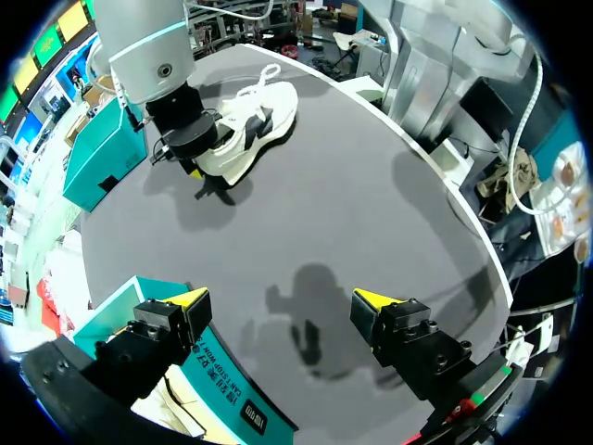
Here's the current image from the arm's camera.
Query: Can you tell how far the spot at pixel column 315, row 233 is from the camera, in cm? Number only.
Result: 35.1
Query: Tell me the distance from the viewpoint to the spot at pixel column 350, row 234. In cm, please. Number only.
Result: 34.7
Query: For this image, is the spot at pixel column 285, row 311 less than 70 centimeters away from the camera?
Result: yes
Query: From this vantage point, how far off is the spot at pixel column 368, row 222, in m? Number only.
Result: 0.354
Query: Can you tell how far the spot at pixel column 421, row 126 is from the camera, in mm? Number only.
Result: 626
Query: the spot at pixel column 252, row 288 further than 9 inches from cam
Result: yes
